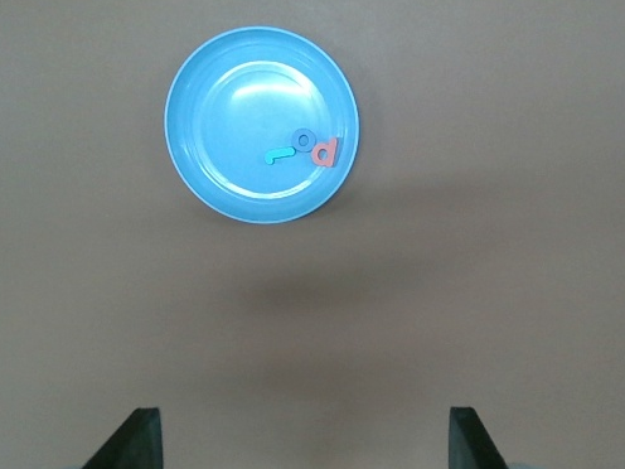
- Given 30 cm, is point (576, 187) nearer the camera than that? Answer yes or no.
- no
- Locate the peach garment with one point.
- not in this picture
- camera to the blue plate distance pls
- 53.1 cm
